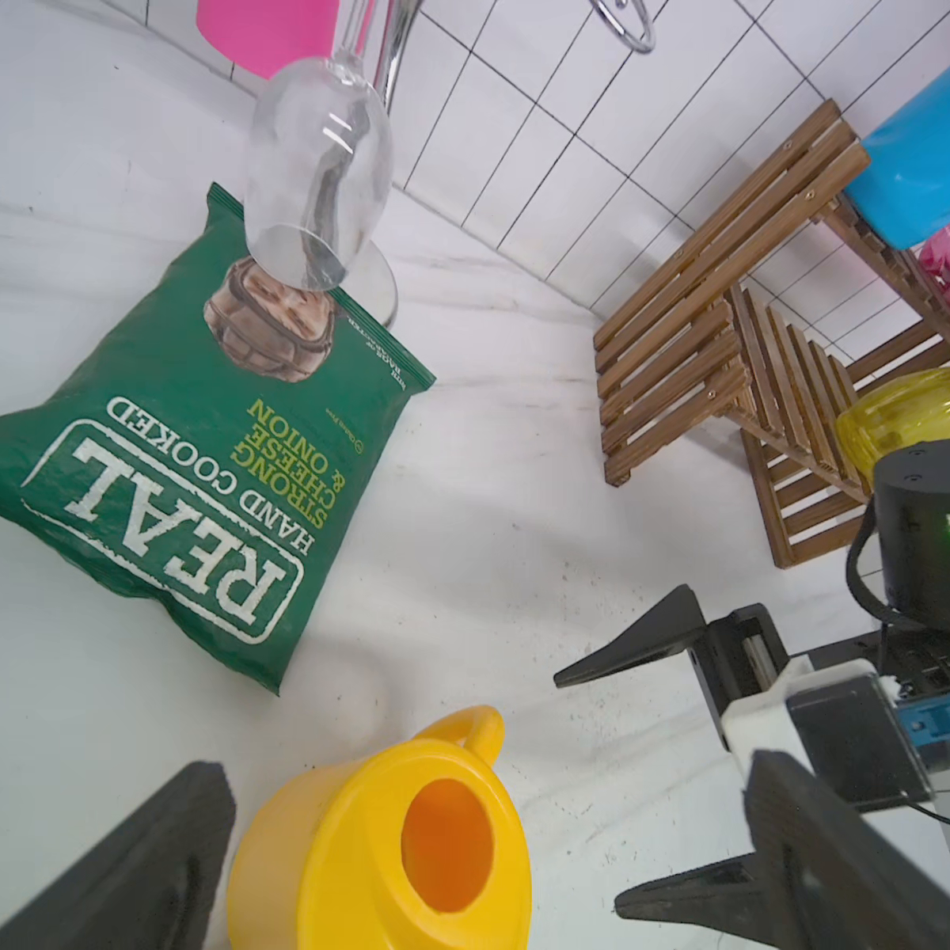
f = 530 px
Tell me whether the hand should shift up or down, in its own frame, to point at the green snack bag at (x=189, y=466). down
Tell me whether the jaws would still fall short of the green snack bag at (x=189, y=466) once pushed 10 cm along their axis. yes
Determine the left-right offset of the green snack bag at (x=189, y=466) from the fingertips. left: 14.3 cm
